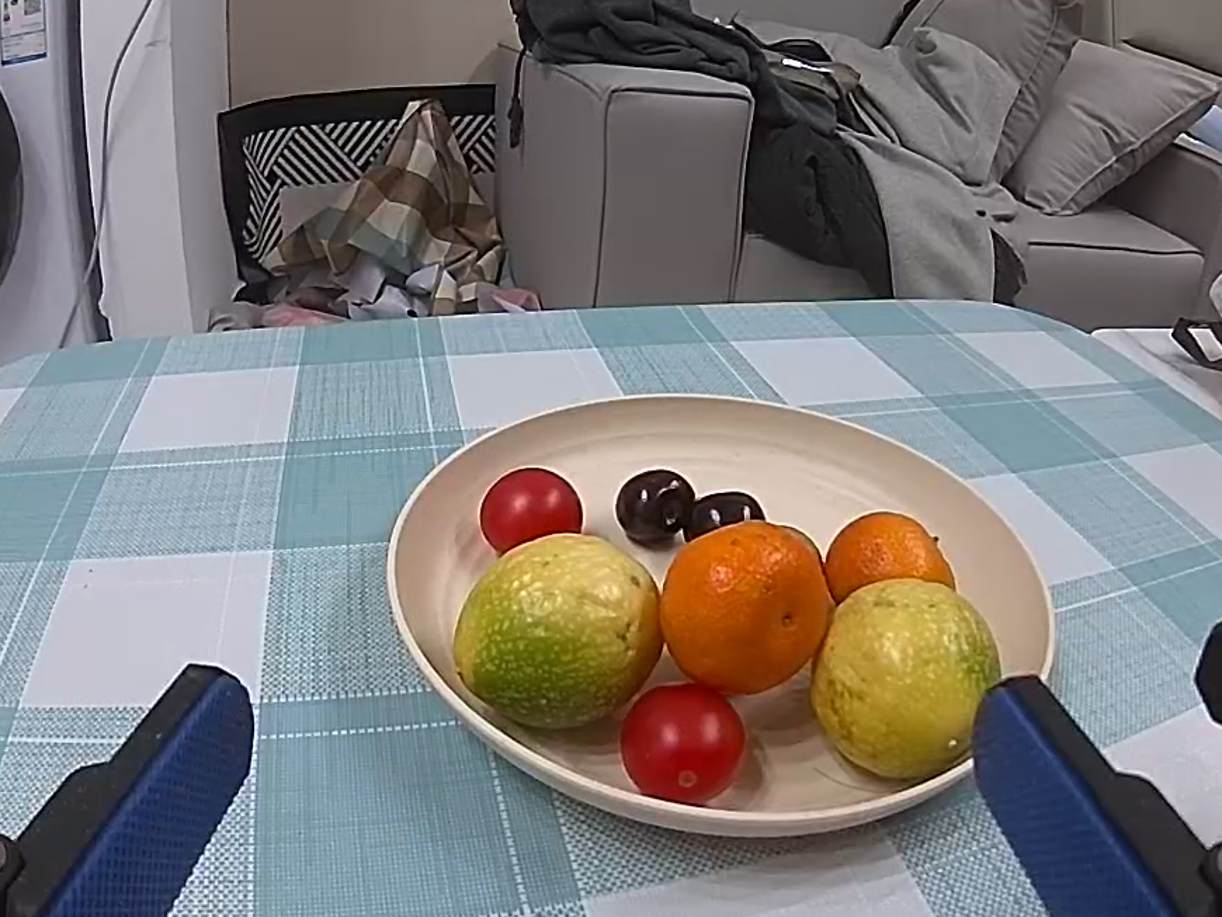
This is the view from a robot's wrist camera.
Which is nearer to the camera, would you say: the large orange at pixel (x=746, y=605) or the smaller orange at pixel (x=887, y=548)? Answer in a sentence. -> Of the large orange at pixel (x=746, y=605) and the smaller orange at pixel (x=887, y=548), the shallower in depth is the large orange.
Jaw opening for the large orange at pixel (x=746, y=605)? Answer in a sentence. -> In reality, the large orange at pixel (x=746, y=605) is 1.6 inches wide.
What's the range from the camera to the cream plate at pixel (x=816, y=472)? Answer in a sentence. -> Looking through the camera, the cream plate at pixel (x=816, y=472) is about 12.5 inches away.
